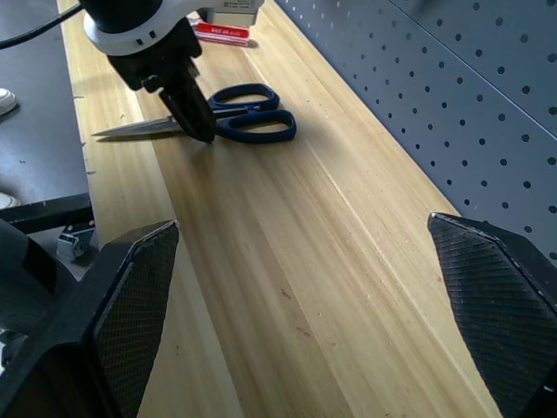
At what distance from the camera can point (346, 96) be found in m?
0.415

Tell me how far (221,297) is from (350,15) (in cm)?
34.1

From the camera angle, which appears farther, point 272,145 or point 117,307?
point 272,145

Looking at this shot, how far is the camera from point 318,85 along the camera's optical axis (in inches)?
16.52

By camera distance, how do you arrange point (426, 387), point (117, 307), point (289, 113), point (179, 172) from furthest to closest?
point (289, 113) > point (179, 172) > point (426, 387) > point (117, 307)

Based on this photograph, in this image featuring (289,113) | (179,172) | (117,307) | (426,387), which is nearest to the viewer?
(117,307)

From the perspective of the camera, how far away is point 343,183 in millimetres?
327

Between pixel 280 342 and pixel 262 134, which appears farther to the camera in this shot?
pixel 262 134

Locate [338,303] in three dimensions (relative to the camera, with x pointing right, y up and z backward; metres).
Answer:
(0.042, -0.065, -0.251)

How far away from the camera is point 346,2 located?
0.403 metres

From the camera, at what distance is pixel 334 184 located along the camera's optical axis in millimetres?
324

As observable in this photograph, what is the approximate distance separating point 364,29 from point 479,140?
178mm

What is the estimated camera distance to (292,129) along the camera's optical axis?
348 millimetres

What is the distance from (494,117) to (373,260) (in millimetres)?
146

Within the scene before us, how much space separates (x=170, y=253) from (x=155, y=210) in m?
0.187

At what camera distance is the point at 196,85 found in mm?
281

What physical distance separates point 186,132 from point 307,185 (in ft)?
0.371

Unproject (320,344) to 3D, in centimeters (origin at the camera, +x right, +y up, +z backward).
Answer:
(2.6, -8.6, -23.1)

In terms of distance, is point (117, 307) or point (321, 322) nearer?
point (117, 307)

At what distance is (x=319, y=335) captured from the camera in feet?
0.770

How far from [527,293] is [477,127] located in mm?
274

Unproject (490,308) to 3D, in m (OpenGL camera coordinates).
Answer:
(0.044, -0.021, -0.076)

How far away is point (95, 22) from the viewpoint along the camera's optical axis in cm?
22.5
